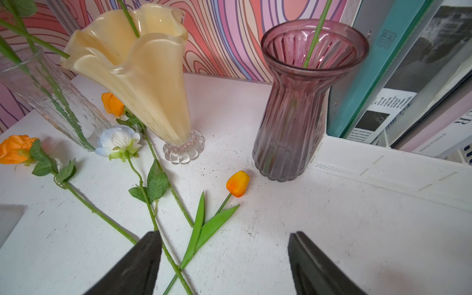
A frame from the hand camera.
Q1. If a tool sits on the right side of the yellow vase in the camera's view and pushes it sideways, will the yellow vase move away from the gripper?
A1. Yes.

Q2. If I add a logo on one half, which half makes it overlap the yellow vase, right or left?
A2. Left.

